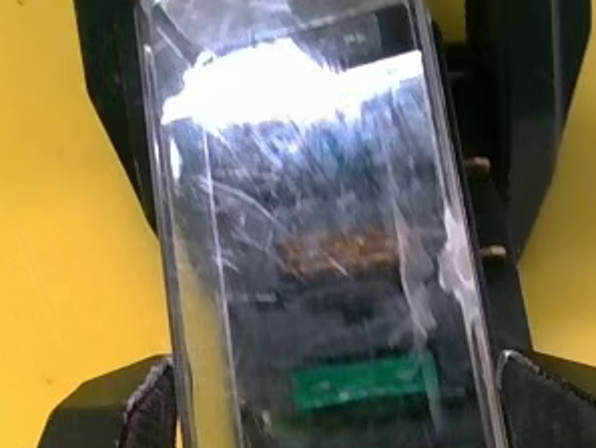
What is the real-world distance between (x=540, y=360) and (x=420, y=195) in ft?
0.084

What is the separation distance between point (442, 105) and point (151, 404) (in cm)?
5.2

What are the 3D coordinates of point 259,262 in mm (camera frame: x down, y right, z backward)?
(5, -5, -102)

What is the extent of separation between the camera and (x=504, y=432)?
0.096m

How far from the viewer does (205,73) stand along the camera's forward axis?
116mm

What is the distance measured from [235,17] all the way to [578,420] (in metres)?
0.073

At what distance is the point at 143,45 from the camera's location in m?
0.122

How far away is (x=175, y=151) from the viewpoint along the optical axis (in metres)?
0.117

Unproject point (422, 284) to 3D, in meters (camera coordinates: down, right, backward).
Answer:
(0.008, 0.016, -0.101)

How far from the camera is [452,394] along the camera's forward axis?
9.7 cm

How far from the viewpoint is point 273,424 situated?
0.331ft

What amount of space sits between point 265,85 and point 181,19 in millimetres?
19

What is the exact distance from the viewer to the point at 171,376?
102 mm

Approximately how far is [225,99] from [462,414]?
5.4cm

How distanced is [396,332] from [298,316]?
0.51 inches

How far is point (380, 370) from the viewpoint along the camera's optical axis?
0.100 meters

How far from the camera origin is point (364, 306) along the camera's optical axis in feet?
0.333

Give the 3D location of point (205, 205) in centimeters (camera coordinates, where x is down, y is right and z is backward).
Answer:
(-0.2, -1.2, -10.6)
